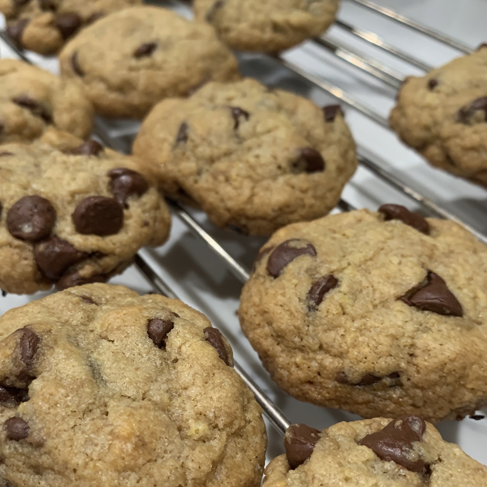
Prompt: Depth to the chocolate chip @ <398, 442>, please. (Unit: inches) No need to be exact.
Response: 6 inches

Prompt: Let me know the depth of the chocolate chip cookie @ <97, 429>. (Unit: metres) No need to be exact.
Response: 0.16 metres

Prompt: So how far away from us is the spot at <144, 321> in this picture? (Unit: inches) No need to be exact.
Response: 7 inches

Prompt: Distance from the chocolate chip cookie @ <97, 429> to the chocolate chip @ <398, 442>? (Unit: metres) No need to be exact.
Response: 0.05 metres

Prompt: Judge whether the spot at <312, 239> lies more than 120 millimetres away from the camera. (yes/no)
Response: yes

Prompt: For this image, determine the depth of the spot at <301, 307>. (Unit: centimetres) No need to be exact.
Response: 18 centimetres

